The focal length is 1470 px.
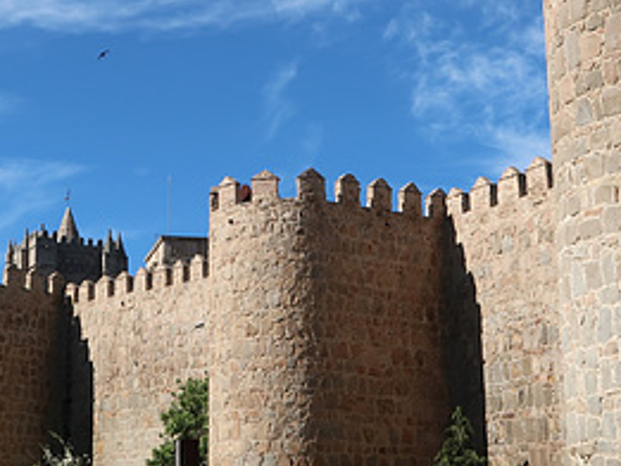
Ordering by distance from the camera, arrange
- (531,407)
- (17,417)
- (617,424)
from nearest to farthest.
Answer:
(617,424) < (531,407) < (17,417)

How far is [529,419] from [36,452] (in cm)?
1516

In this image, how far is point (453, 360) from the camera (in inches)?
1158

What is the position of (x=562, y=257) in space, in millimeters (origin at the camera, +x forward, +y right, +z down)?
(17908, 3023, 293)

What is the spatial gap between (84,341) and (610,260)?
23.0 metres

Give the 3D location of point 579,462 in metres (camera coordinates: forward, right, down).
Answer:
(17.41, 3.10, 2.65)

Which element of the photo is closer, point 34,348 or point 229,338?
point 229,338

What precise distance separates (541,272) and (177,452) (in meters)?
11.1

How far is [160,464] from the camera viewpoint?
3218 centimetres

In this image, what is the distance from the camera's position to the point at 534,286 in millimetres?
27189

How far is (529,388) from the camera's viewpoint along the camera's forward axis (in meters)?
27.1

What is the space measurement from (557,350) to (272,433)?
213 inches

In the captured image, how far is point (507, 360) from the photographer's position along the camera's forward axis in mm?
27700

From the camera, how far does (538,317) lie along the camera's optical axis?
2697cm

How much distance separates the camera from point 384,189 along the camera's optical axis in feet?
96.7

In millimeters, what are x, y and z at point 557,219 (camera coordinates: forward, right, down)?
(18148, 3011, -166)

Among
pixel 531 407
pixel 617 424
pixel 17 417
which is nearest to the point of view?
pixel 617 424

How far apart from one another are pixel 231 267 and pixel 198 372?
548 centimetres

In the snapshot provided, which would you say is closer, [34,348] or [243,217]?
[243,217]

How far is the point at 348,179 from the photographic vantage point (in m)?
28.9

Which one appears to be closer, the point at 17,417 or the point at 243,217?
the point at 243,217

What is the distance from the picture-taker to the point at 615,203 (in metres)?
17.1

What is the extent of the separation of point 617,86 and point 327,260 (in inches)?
462
